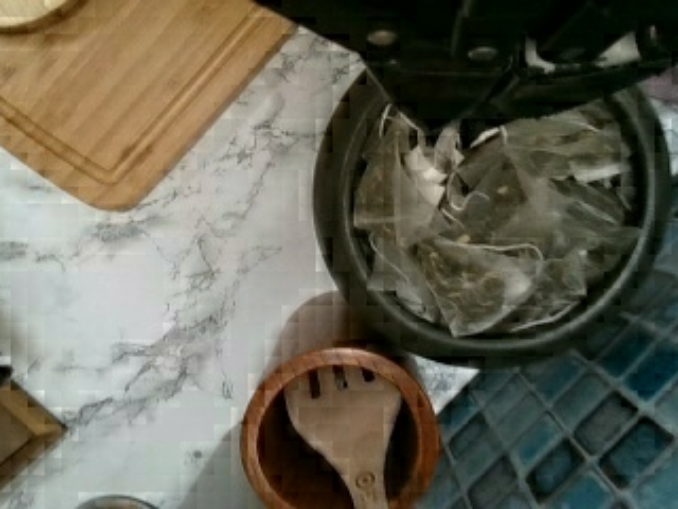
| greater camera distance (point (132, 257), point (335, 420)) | point (132, 257) |
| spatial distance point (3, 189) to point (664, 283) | 41.0 centimetres |
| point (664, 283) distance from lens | 36.1 centimetres |
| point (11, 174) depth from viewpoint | 42.9 centimetres |
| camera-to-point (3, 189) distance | 43.0 centimetres |
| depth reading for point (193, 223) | 43.2 centimetres |
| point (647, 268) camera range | 29.3 centimetres |
